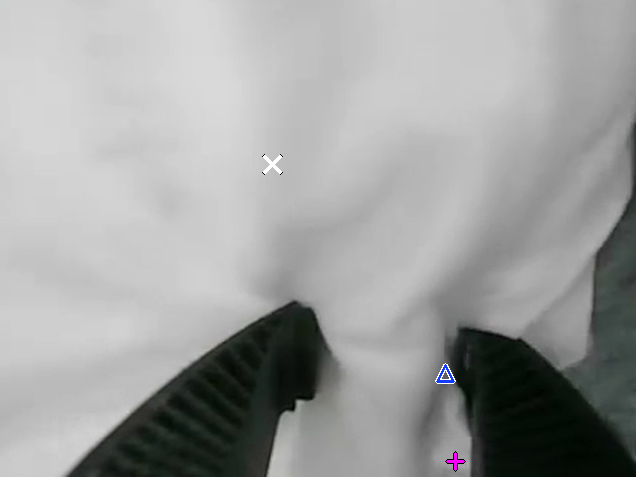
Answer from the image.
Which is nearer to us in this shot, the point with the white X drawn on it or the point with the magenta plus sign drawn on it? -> The point with the white X drawn on it
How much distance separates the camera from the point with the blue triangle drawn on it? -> Approx. 119 mm
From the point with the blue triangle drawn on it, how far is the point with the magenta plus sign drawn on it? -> Approx. 22 mm
